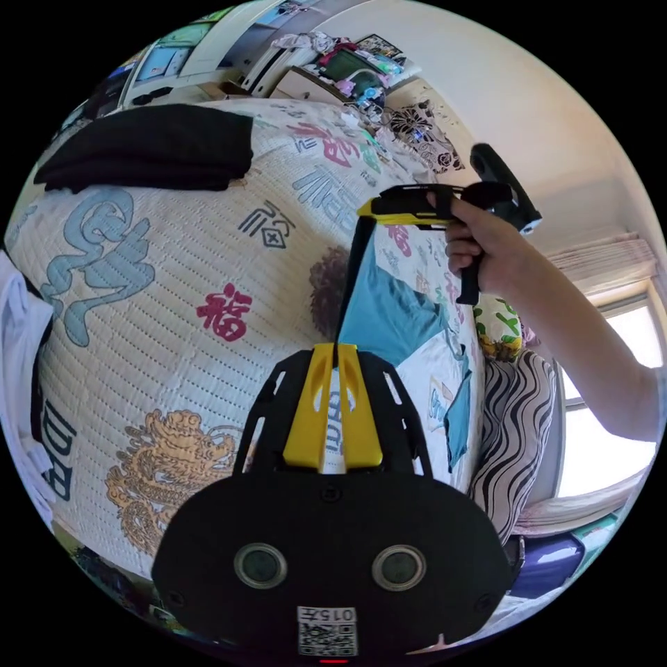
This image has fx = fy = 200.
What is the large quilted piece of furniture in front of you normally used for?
Sleeping
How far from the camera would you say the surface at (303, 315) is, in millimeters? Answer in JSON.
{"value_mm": 199}
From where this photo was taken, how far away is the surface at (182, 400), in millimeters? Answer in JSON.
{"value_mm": 116}
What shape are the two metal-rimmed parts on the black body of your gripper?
They are round.
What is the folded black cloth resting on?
On the bed
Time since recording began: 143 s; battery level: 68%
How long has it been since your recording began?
It has been 143 s since the recording began.
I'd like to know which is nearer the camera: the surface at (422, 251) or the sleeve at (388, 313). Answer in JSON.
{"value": "sleeve at (388, 313)"}
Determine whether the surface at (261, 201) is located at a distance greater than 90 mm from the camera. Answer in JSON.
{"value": true}
